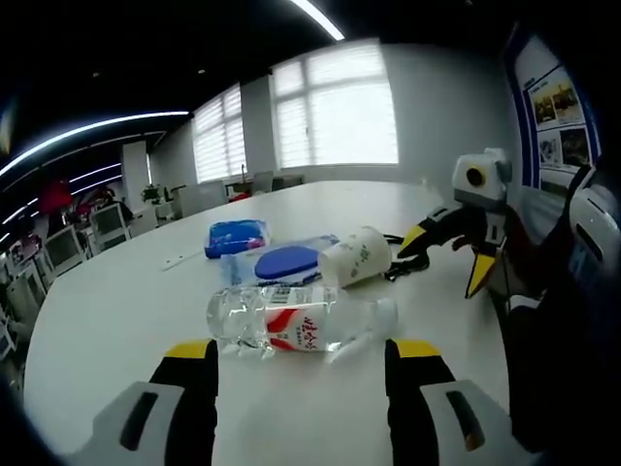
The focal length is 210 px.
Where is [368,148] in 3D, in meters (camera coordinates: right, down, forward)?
(0.717, -1.152, 2.150)

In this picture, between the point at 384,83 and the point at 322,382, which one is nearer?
the point at 322,382

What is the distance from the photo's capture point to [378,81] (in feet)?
5.595

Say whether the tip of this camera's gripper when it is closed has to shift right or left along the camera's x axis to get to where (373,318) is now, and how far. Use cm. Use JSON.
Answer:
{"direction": "right", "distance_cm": 6.0}

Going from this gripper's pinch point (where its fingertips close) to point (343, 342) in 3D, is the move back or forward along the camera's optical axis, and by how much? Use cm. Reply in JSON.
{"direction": "forward", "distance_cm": 4.5}

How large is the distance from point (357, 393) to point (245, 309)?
12.0cm

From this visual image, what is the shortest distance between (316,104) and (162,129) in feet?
14.107

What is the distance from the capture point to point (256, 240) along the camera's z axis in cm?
40.0

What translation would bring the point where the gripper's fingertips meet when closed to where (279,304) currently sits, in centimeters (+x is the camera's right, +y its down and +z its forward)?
(-2.0, -0.2, 4.2)

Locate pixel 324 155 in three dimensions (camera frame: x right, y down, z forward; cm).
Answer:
(22.4, -117.1, 248.6)

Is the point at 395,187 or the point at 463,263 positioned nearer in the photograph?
the point at 463,263

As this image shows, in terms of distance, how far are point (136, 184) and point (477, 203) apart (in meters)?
6.042

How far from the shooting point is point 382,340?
0.587 feet

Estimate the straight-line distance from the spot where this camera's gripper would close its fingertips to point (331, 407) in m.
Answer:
0.075

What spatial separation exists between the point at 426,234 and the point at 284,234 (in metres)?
0.352

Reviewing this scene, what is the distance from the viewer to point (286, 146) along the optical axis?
2.720 meters

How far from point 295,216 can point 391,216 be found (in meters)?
0.305

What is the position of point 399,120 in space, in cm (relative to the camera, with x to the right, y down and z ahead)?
(101.3, -137.7, 179.0)

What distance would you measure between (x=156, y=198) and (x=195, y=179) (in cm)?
157.4

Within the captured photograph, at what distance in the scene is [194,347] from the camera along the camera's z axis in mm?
82

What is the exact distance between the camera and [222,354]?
0.176m

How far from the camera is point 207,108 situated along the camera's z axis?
3214 millimetres

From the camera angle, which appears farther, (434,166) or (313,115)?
(313,115)

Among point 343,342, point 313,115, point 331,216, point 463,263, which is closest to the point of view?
point 343,342

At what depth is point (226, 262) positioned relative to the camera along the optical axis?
1.072 ft

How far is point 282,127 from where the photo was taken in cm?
262.8

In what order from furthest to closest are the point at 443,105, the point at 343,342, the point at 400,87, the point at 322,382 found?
the point at 400,87, the point at 443,105, the point at 343,342, the point at 322,382
